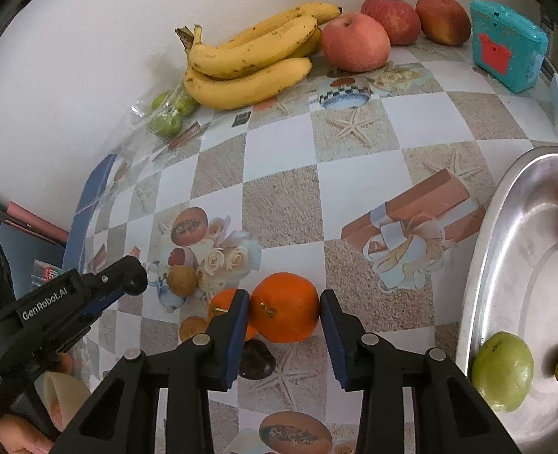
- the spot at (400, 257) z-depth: 12.6 cm.
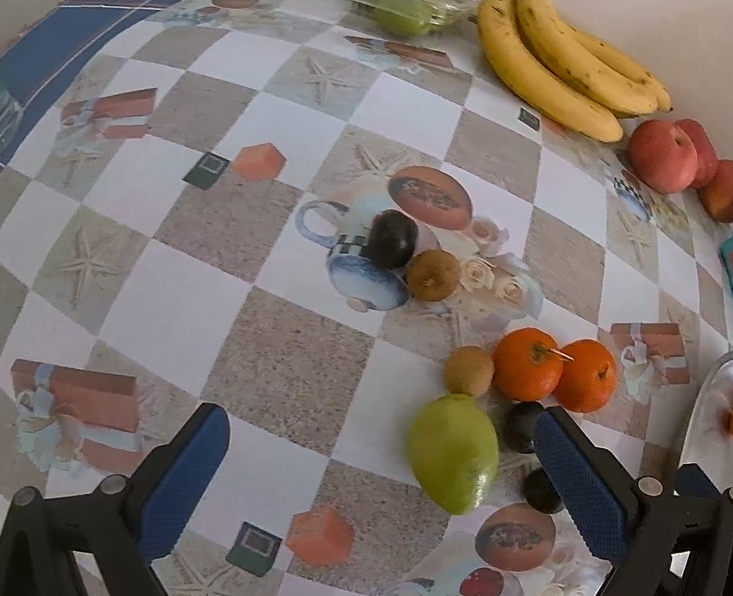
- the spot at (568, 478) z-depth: 8.0 cm.
